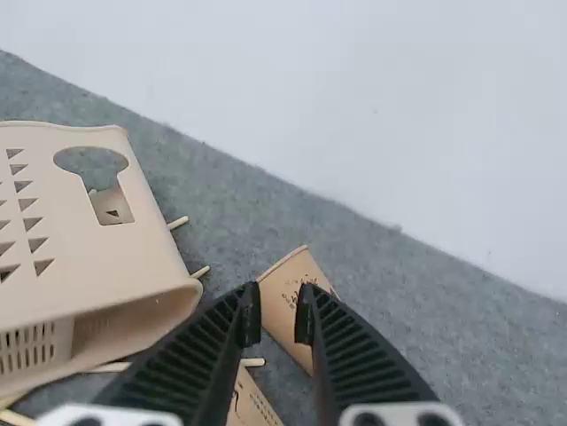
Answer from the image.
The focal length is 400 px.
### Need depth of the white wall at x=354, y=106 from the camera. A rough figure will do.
around 44 cm

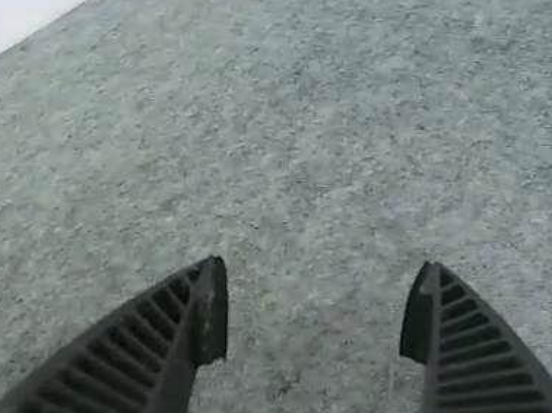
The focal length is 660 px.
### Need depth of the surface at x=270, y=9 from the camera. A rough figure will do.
around 36 cm

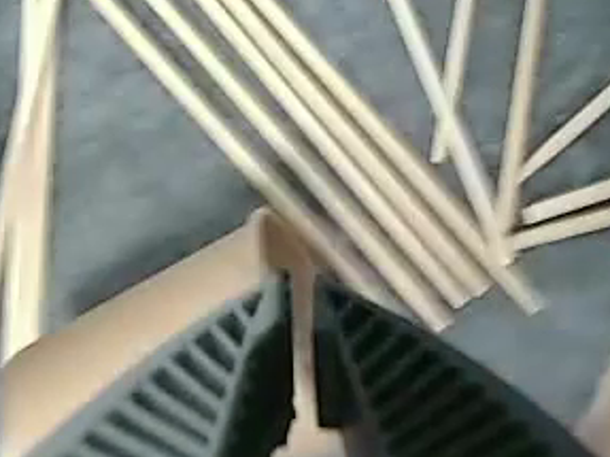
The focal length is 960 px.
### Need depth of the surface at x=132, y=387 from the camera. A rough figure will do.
around 11 cm

